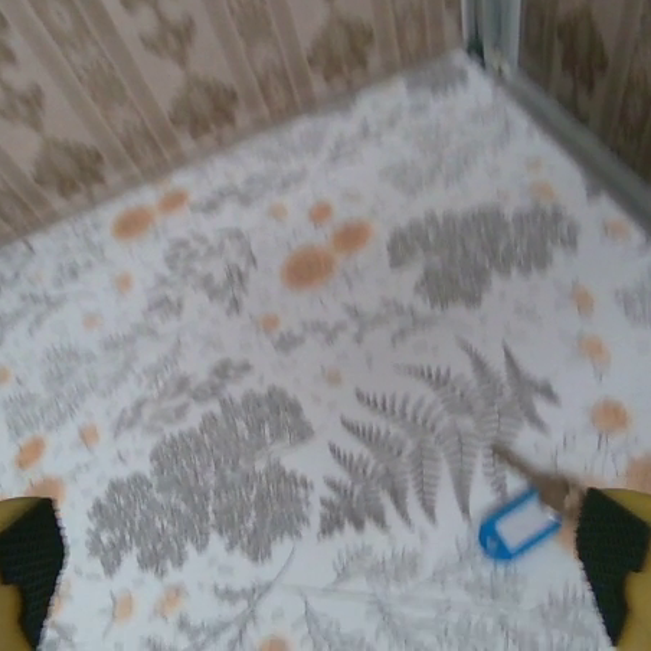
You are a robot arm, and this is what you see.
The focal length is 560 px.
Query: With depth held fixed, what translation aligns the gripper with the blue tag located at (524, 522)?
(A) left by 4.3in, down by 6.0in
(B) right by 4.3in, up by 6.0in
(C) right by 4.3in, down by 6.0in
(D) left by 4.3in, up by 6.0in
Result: (C)
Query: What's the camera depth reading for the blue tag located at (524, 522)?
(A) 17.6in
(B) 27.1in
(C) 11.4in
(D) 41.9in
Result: (C)
